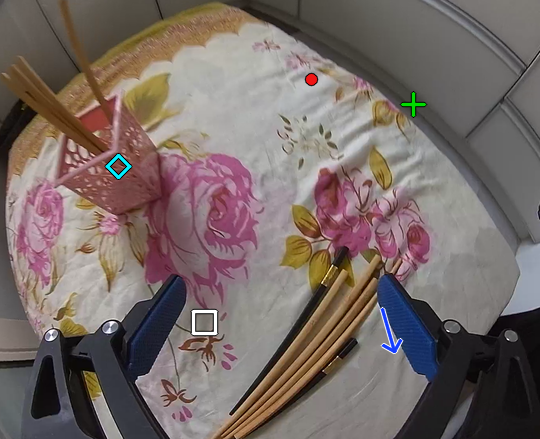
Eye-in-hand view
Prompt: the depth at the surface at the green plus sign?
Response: Approx. 61.1 cm

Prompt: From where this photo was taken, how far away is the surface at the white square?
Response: Approx. 20.6 cm

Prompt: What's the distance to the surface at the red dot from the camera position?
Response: Approx. 28.5 cm

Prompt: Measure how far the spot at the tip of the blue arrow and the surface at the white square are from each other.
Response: Approx. 18.3 cm

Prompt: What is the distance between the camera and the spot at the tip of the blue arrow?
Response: Approx. 18.5 cm

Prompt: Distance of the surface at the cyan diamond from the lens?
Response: Approx. 17.0 cm

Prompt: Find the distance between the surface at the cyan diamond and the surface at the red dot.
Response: Approx. 25.8 cm

